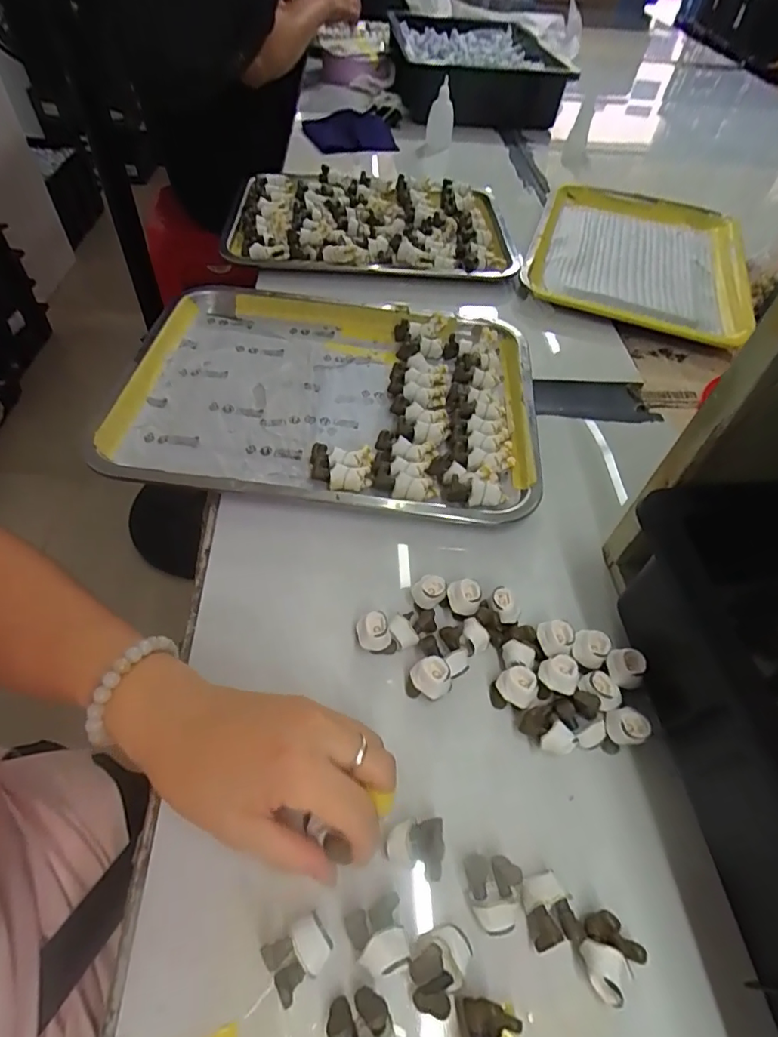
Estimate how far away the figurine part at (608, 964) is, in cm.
23.3
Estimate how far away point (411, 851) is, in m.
0.24
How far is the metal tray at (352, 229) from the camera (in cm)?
65.9
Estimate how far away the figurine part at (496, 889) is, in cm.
24.3
